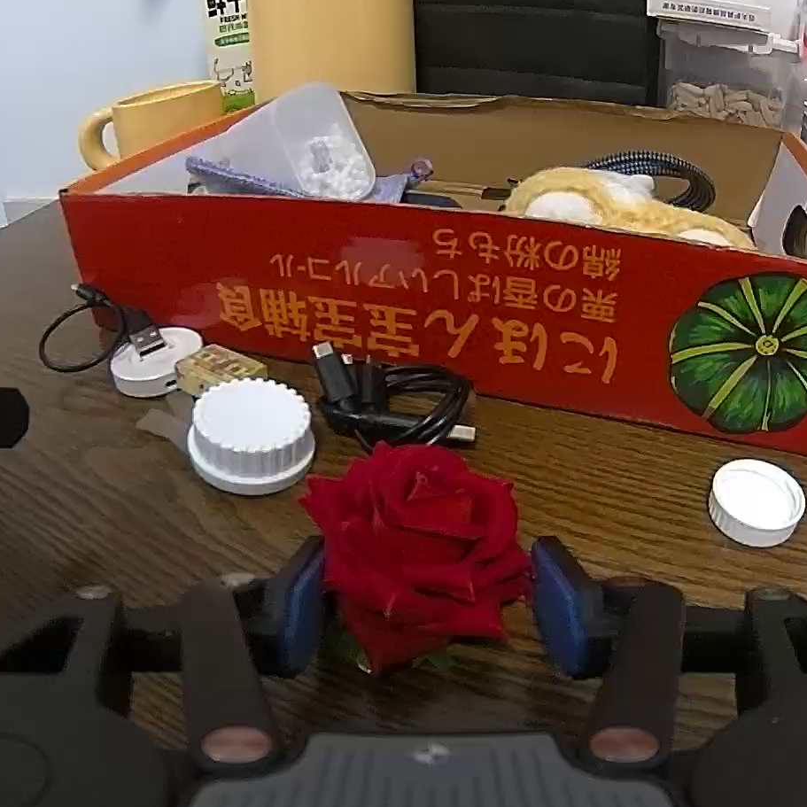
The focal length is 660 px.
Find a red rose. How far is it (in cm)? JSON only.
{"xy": [418, 537], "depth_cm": 12.9}
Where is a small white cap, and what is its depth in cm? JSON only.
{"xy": [756, 503], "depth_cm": 17.4}
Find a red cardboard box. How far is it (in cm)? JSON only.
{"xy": [433, 305], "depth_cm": 21.9}
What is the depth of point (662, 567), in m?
0.170
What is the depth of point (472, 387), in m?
0.211
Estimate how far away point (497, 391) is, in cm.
23.2
